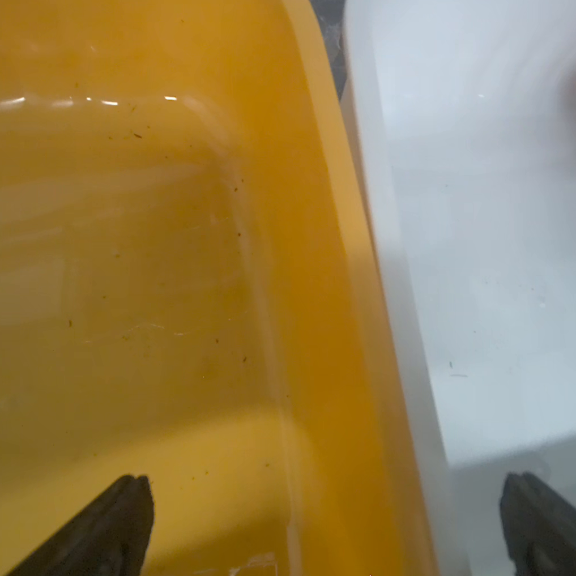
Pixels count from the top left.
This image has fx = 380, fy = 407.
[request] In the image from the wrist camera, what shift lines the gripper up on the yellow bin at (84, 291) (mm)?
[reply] 88 mm to the left, then 20 mm up
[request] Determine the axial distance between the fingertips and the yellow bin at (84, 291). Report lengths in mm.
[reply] 60 mm
